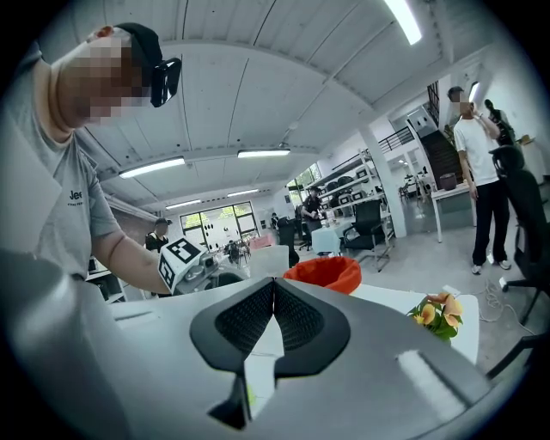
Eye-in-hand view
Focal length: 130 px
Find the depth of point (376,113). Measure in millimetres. ~1989 millimetres
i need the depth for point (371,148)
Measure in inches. ~92.6 inches
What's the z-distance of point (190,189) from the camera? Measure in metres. ~3.809 metres
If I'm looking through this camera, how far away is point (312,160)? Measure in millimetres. ~3937 millimetres
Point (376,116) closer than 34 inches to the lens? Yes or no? no
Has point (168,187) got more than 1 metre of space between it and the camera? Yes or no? yes
